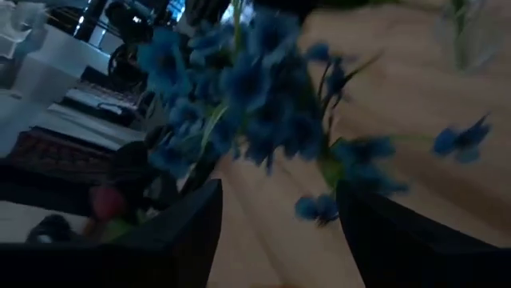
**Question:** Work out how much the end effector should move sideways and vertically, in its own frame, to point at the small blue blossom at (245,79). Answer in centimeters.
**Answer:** Left by 1.8 cm, up by 3.7 cm

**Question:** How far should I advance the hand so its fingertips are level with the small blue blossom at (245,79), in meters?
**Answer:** About 0.070 m

